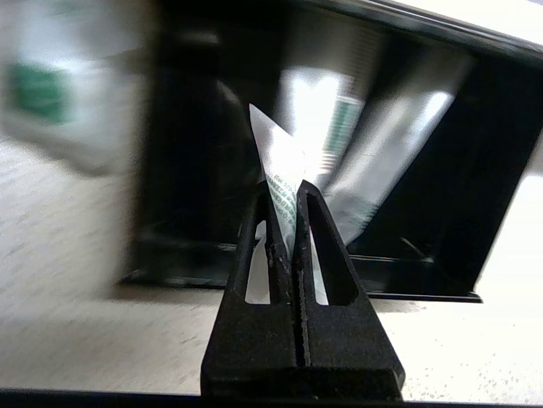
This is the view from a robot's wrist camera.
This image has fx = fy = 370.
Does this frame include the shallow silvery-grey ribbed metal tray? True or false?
False.
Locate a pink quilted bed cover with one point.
The camera can't see the pink quilted bed cover from here.
Give a pixel on a white sachet, and its distance along the optical axis in meters.
x=281, y=164, 0.121 metres
distance camera the spot at pixel x=174, y=149
[meters]
Roughly 0.208 metres.
